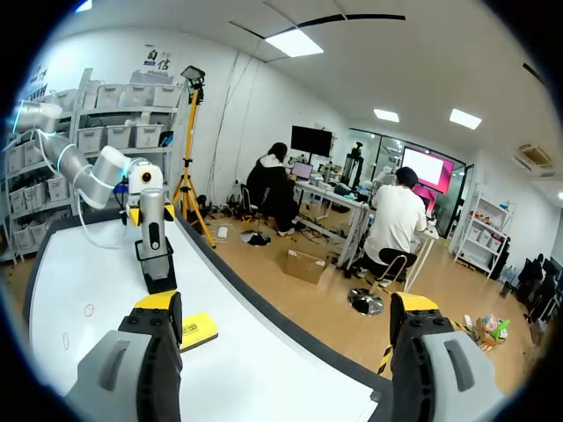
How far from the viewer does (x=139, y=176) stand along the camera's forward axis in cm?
30.1

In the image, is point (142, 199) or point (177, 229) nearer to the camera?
point (142, 199)

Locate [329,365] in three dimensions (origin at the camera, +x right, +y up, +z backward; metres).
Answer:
(0.076, -0.263, -0.240)

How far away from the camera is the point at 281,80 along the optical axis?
2.86m

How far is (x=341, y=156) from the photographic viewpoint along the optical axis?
5.53 meters

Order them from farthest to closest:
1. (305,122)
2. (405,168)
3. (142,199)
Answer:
1. (305,122)
2. (405,168)
3. (142,199)

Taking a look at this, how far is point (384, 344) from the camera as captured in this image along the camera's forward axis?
3.283ft

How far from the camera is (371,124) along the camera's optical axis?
482.5cm

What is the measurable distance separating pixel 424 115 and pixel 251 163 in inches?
151.03

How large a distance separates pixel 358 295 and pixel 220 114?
2875mm

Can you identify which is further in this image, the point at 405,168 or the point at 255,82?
the point at 255,82

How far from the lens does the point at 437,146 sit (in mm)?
3672

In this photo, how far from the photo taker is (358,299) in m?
1.45

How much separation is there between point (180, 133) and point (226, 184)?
3.779ft

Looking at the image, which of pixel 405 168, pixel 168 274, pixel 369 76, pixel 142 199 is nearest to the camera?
pixel 142 199

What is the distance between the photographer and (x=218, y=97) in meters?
2.18

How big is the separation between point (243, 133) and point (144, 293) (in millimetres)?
2914

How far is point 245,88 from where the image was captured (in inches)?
95.70

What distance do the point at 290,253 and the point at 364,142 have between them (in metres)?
4.91

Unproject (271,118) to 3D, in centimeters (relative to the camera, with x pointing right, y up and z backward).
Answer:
(-26.7, 177.3, -306.6)

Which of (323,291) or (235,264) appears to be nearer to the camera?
(323,291)

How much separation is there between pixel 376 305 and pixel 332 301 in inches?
16.28

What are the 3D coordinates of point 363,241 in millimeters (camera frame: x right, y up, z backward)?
(941, -318, -2095)
